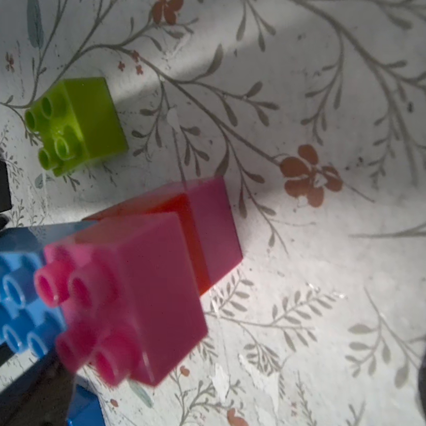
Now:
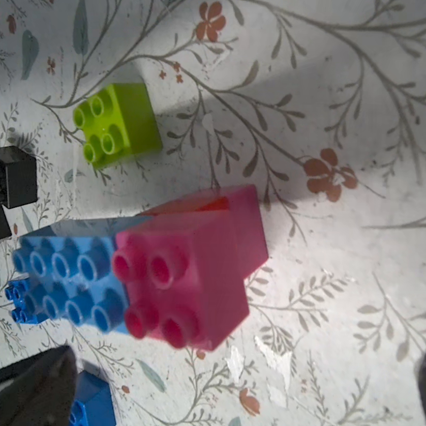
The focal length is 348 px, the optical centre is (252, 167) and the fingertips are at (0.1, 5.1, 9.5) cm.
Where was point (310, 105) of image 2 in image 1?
[284, 94]
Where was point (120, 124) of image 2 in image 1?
[74, 125]
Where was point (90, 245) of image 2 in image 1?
[20, 262]
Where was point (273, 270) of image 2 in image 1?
[254, 283]
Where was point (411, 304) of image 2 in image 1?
[409, 325]
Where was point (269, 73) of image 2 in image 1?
[235, 58]
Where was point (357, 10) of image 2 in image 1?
out of view
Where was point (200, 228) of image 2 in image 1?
[136, 238]
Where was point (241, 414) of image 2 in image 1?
out of view
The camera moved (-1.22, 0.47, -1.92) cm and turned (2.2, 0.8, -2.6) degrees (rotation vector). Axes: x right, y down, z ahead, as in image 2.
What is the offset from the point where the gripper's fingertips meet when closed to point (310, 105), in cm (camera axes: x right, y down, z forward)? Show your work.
Same point in image 1: (284, 94)
Lens distortion: small
Without the rotation = (284, 94) rotated by (-2.2, -0.8, 2.6) degrees = (282, 109)
Shift in x = 282 - 310 = -28 px
Pixels from centre = 282 - 252 = 30 px
Depth = (focal length * move right - pixels from centre * move ahead) / shift = (348 * (-1.22) - 30 * (-1.92)) / (-28) = (-424.56 - (-57.6)) / (-28) = -366.96 / (-28) = 13.1 cm
Right of the camera = (x - centre x) * depth / focal length = (310 - 252) * 13.1 / 348 = 2.2 cm
Down from the camera = (y - centre y) * depth / focal length = (105 - 167) * 13.1 / 348 = -2.3 cm
Offset = (right, down, depth) - fingertips = (2.2, -2.3, 13.1) - (0.1, 5.1, 9.5) = (2.1, -7.4, 3.6) cm
Between the fingers? no
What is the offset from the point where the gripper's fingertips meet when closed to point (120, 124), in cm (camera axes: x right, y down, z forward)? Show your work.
Same point in image 1: (74, 125)
Lens distortion: small
Without the rotation = (74, 125) rotated by (-2.2, -0.8, 2.6) degrees = (70, 130)
Shift in x = 70 - 120 = -50 px
Pixels from centre = 70 - 252 = -182 px
Depth = (focal length * move right - pixels from centre * move ahead) / shift = (348 * (-1.22) - (-182) * (-1.92)) / (-50) = (-424.56 - 349.44) / (-50) = -774 / (-50) = 15.5 cm
Right of the camera = (x - centre x) * depth / focal length = (120 - 252) * 15.5 / 348 = -5.9 cm
Down from the camera = (y - centre y) * depth / focal length = (124 - 167) * 15.5 / 348 = -1.9 cm
Offset = (right, down, depth) - fingertips = (-5.9, -1.9, 15.5) - (0.1, 5.1, 9.5) = (-6.0, -7.0, 6.0) cm
Between the fingers? no
